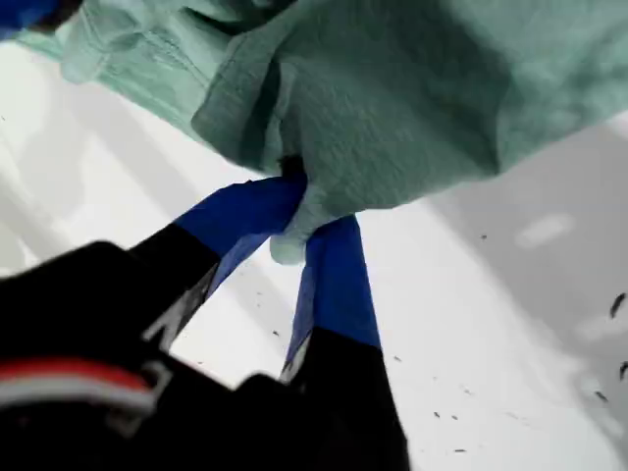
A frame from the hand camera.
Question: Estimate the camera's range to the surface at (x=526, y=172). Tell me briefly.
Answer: 175 mm or so.

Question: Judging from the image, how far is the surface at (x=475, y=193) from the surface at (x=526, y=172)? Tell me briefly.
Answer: Best guess: 20 mm.

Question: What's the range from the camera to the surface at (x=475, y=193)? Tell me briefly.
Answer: Its depth is about 187 mm.

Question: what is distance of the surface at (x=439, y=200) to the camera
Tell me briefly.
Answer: It's 195 mm away.

